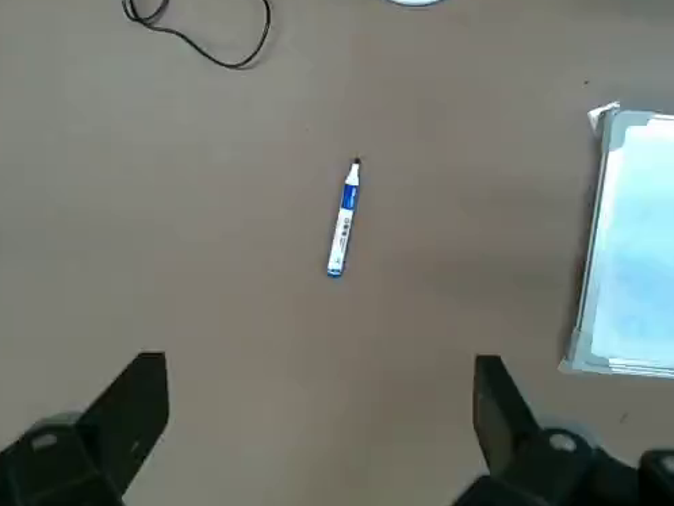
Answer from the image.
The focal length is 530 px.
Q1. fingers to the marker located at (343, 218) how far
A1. About 0.431m straight-line.

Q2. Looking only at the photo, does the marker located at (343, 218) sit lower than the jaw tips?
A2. No.

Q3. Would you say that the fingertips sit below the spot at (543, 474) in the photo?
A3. No.

